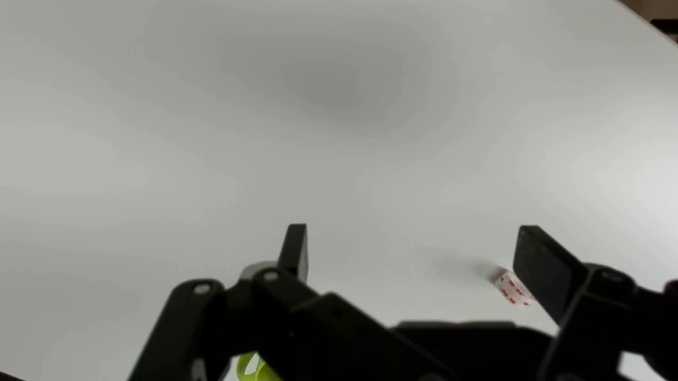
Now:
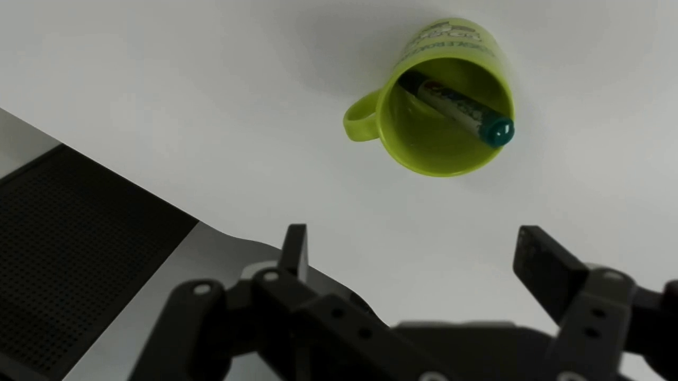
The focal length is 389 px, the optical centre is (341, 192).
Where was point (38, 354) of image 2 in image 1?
out of view
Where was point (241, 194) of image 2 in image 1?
out of view
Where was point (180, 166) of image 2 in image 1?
out of view
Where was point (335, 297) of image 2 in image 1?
on the gripper
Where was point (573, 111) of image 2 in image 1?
hidden
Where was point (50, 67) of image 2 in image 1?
out of view
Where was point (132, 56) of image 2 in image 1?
[75, 314]
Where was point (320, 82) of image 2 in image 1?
hidden
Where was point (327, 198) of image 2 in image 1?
out of view
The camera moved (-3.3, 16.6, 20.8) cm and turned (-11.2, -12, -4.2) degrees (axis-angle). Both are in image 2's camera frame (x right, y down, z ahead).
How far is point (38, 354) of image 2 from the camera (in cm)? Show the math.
Match in image 1: out of view, so can't triangulate
Depth by eye ≈ 64.6 cm
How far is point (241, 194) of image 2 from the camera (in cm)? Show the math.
Match in image 1: out of view, so can't triangulate
Depth by eye ≈ 46.3 cm
